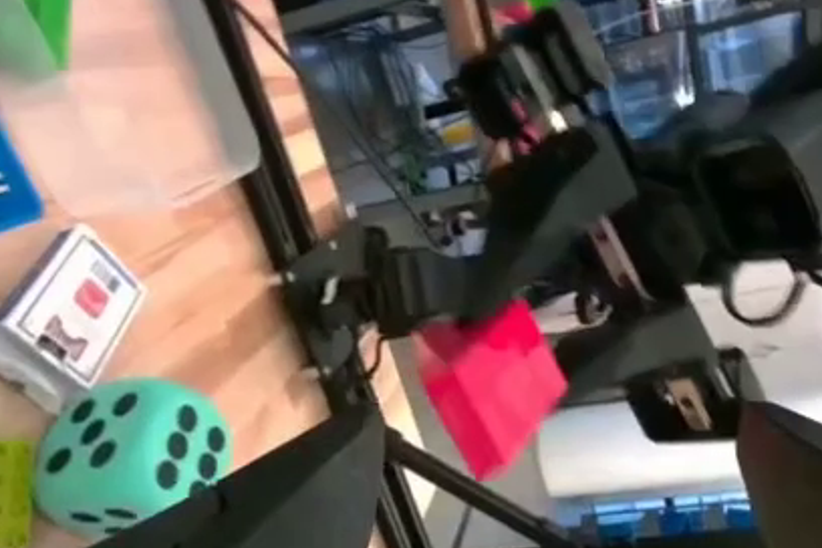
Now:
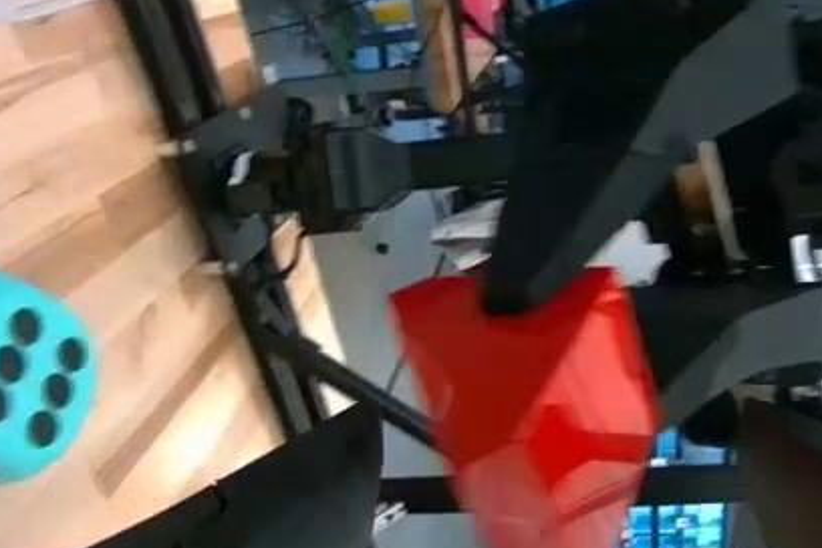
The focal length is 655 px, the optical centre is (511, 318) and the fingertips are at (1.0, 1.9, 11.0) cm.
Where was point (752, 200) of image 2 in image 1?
[647, 260]
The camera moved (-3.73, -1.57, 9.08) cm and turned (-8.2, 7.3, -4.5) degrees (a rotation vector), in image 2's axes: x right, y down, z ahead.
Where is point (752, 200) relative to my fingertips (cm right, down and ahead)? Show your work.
In image 1: (647, 260)
Lens distortion: small
Without the rotation = (647, 260) rotated by (8.2, -7.3, 4.5) degrees = (572, 173)
Shift in x = 572 − 752 = -180 px
Pixels from centre = 572 − 511 = 61 px
Depth = (focal length × move right − pixels from centre × move ahead) ÷ shift = (655 × (-3.73) − 61 × 9.08) ÷ (-180) = (-2443.15 − 553.88) ÷ (-180) = -2997.03 ÷ (-180) = 16.7 cm
Right of the camera = (x − centre x) × depth ÷ focal length = (752 − 511) × 16.7 ÷ 655 = 6.1 cm
Down from the camera = (y − centre y) × depth ÷ focal length = (200 − 318) × 16.7 ÷ 655 = -3.0 cm
Offset = (right, down, depth) − fingertips = (6.1, -3.0, 16.7) − (1.0, 1.9, 11.0) = (5.1, -4.9, 5.7) cm
Between the fingers? no
